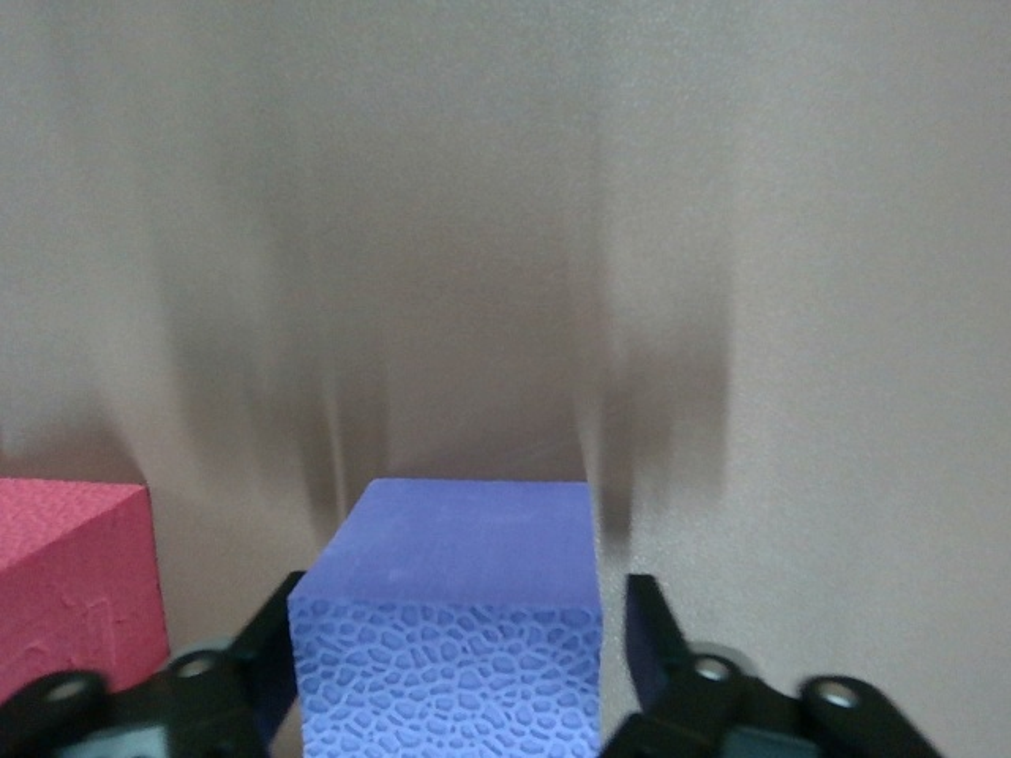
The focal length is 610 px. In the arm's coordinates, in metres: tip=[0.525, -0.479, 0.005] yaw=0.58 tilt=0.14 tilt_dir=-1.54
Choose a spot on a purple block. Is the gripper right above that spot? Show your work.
Purple block: pixel (451, 634)
Spot straight below the gripper: (472, 617)
Error right in the image ≈ 0.003 m
Error up in the image ≈ 0.027 m, ignoring height (the point only appears below the landing spot because of the viewpoint)
Image right, in the arm's axes = (cos(yaw), sin(yaw)) = (cos(0.58), sin(0.58)) = (0.836, 0.548)
Image up, in the arm's axes = (-sin(yaw), cos(yaw)) = (-0.548, 0.836)
Move = error right × image right + error up × image up = 0.003 × (0.836, 0.548) + 0.027 × (-0.548, 0.836) = (-0.012, 0.024) m
New position = tip + move = (0.525, -0.479) + (-0.012, 0.024) = (0.513, -0.455) m
Length of the move = √((-0.012)² + 0.024²) = 0.027 m
Lined up (within 0.02 m)? 0.027 ≥ 0.02, so no
